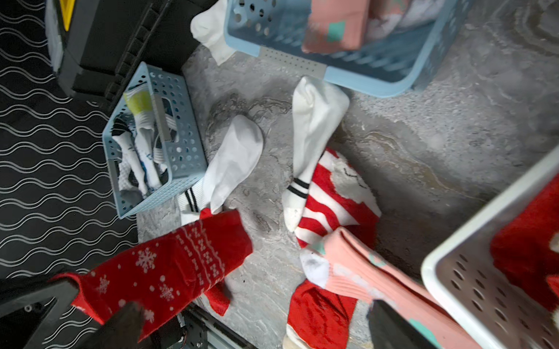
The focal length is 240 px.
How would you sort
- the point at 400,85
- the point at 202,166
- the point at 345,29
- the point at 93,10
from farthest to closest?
1. the point at 202,166
2. the point at 93,10
3. the point at 345,29
4. the point at 400,85

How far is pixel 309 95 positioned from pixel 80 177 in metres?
0.693

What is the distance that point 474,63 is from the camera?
0.215 m

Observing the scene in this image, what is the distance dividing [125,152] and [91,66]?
16.7 centimetres

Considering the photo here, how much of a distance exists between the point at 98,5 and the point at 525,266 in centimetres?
49.9

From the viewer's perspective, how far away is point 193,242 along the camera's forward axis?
28.6 centimetres

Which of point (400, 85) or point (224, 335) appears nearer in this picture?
point (400, 85)

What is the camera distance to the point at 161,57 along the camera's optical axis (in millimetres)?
418

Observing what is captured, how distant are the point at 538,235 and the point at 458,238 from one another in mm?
76

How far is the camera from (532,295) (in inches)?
7.66

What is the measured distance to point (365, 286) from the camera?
0.215 metres

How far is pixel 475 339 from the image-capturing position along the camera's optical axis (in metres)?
0.160

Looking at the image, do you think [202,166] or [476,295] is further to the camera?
[202,166]

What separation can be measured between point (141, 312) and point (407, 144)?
9.83 inches

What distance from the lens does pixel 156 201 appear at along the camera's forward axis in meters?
0.506

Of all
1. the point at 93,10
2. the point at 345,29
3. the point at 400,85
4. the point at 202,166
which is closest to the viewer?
the point at 400,85

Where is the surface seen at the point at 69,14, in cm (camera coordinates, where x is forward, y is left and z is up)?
(32.3, 30.0, 21.3)

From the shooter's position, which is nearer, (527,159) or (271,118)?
(527,159)

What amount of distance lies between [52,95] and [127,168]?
1.024ft

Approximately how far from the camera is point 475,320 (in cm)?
16.0

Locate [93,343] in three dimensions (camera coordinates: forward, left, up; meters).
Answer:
(0.066, 0.055, -0.047)

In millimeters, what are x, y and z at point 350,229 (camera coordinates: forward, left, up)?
(254, -70, -52)

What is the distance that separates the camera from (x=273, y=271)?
370 millimetres
